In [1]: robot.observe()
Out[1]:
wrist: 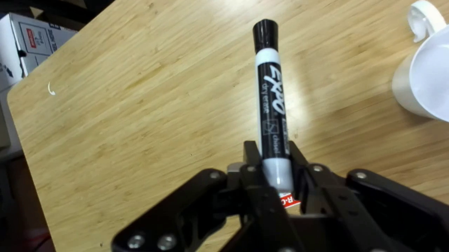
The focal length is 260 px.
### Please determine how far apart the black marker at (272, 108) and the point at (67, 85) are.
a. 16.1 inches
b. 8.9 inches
a

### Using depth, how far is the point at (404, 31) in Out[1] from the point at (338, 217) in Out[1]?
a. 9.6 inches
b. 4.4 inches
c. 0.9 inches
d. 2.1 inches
a

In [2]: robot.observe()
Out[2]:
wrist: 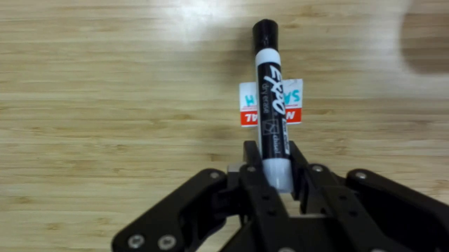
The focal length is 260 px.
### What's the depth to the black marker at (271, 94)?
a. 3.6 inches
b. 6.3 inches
b

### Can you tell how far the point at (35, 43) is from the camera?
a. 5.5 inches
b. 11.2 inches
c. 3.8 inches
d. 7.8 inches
d

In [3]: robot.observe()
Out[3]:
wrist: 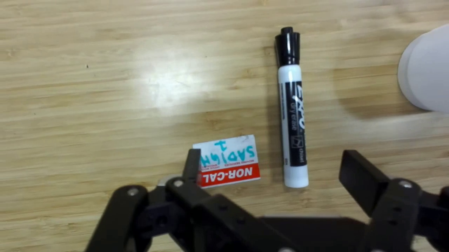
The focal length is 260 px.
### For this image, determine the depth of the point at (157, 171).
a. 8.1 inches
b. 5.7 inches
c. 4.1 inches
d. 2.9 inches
a

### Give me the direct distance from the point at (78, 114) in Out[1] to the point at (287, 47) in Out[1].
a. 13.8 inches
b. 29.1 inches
a

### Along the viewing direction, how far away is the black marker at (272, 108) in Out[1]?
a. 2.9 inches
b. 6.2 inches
b

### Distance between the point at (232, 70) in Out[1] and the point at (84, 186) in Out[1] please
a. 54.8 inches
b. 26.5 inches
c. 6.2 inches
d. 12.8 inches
d

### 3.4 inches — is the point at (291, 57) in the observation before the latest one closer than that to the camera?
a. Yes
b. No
b

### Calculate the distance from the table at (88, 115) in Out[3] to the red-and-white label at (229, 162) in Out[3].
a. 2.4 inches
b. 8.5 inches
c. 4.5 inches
c

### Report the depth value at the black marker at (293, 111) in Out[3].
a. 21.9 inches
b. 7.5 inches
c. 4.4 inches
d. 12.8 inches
b

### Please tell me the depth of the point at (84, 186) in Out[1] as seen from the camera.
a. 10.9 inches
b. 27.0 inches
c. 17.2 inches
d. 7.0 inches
c

